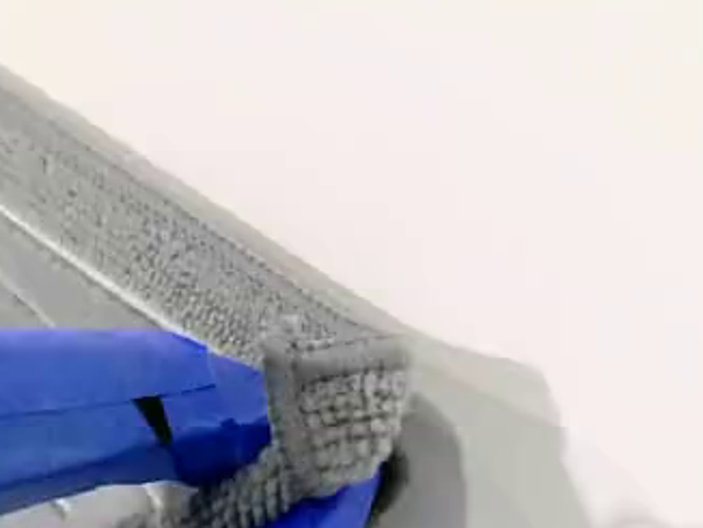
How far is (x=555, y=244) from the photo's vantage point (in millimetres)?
132

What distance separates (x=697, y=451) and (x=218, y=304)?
77 millimetres

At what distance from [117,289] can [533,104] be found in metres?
0.078

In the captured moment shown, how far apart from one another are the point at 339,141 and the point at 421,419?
4.4cm

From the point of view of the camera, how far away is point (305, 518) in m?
0.123

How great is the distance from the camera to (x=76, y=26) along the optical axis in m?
0.164

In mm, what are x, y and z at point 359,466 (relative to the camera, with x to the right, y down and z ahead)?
(1, 27, 130)

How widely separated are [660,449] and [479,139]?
50mm

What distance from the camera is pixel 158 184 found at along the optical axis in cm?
16.2

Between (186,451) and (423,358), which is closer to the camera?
(186,451)

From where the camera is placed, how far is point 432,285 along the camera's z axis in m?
0.143

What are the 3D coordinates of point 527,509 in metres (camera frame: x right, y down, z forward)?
(0.027, 0.037, 0.144)

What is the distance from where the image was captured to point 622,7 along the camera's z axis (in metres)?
0.121

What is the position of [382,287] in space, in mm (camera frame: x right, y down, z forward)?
(5, 4, 147)

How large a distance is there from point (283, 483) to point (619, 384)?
0.158 feet

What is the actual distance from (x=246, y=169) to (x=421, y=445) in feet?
0.166

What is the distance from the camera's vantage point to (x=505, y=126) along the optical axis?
132 mm

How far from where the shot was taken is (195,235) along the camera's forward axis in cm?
16.0

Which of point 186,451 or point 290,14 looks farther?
point 290,14

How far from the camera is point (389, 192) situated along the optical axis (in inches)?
5.66
